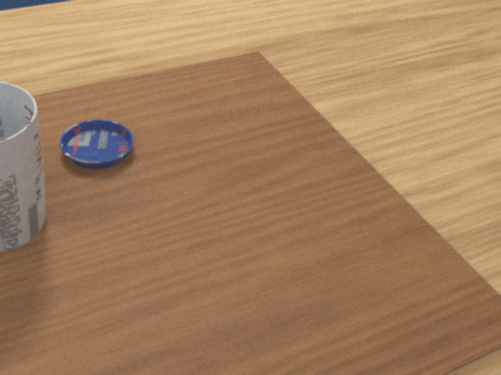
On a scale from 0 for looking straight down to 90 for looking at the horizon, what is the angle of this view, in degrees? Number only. 49
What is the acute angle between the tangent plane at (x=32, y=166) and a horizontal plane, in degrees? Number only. 88
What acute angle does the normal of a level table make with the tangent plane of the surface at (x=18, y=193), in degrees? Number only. 3
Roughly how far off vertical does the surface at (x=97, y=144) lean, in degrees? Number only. 90
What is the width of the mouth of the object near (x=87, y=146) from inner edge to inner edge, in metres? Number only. 0.052
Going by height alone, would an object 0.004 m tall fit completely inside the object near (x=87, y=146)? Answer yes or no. yes
